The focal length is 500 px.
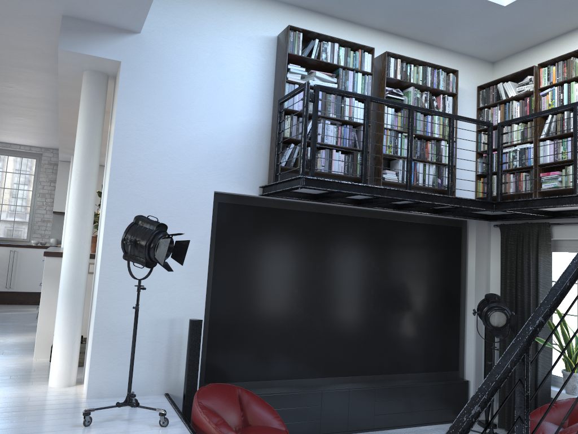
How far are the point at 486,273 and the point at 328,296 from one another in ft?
7.27

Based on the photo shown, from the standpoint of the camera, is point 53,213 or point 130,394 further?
point 53,213

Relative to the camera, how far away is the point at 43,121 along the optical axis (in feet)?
27.8

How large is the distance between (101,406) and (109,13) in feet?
10.9

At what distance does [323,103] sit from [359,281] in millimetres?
2018

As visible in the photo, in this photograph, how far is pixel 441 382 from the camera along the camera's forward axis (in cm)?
588

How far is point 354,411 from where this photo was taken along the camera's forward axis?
539cm

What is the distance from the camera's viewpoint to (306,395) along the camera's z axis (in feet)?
16.9

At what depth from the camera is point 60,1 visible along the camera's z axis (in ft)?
13.7

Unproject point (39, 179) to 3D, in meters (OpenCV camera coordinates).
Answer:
(-5.38, -0.37, 10.80)

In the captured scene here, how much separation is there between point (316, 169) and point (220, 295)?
5.37ft

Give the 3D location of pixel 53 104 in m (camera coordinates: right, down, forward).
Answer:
(-3.45, -1.36, 7.35)

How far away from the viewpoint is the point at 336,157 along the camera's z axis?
17.0 feet

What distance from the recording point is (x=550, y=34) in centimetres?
570

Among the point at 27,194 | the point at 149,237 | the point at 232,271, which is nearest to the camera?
the point at 149,237

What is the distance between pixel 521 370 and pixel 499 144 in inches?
163

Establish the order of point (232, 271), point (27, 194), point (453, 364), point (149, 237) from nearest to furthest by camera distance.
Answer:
point (149, 237), point (232, 271), point (453, 364), point (27, 194)

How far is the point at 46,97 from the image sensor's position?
23.0 ft

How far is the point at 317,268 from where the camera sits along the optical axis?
17.8 feet

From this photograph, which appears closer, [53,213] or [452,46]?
[452,46]

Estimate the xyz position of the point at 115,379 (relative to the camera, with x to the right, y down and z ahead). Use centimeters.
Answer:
(-152, 160, 438)

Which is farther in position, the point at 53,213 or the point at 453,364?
the point at 53,213

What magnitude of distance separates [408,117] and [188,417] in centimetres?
341
